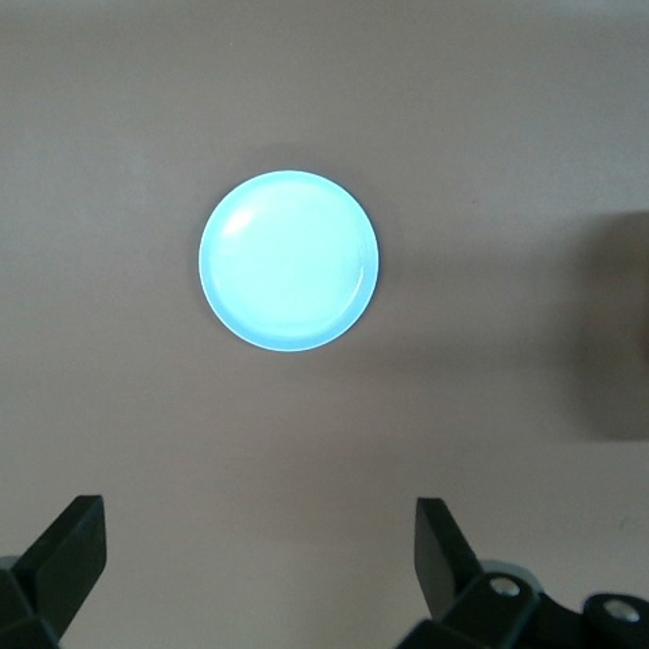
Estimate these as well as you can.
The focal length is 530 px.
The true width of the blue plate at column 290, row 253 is 18.6 centimetres.
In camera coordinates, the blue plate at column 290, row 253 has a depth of 55.6 centimetres.
